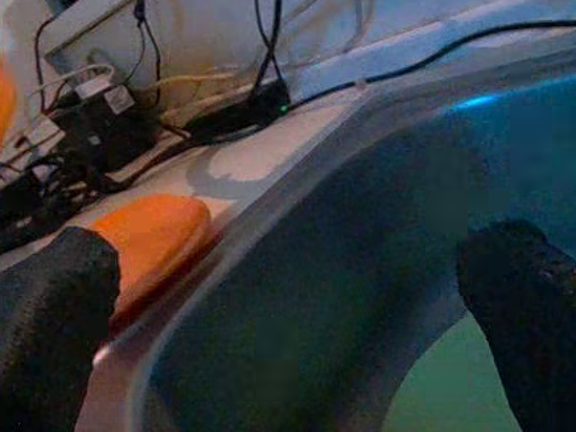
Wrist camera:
The spot at pixel [433, 33] appears at a camera distance of 0.49 m.
The spot at pixel [340, 48] and the spot at pixel [530, 45] sit about 0.20 m from each other.
The spot at pixel [379, 266] has a depth from the camera of 0.43 m.
In this image, the depth of the spot at pixel [108, 227] is roughly 0.41 m.
From the lens, the spot at pixel [375, 309] is about 0.43 m away.
distance from the spot at pixel [379, 266] to the spot at pixel [108, 227] is roughly 0.22 m
The distance from the camera to the spot at pixel [530, 45] is 0.43 m.
